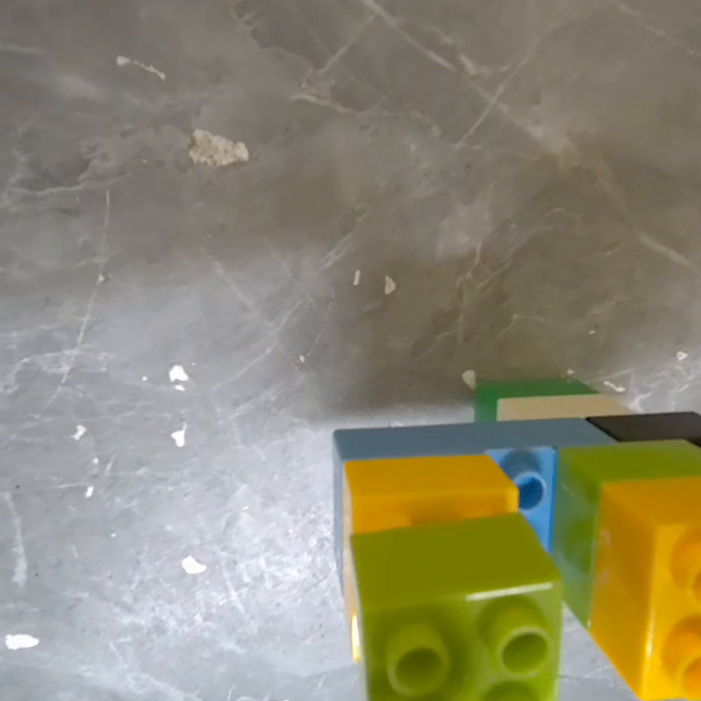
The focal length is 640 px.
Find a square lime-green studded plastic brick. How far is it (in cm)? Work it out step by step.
Position in the image: (457, 586)
Endpoints: (365, 656), (561, 635)
Span in pixels = √((561 − 365)² + (656 − 635)²) = 197 px
Physical span ≈ 3.1 cm
Distance from the camera = focal length × physical span / span in pixels = 640 × 3.1 / 197 = 10.1 cm
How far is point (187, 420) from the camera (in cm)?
18.6
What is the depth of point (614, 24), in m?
0.182
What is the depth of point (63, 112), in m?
0.164
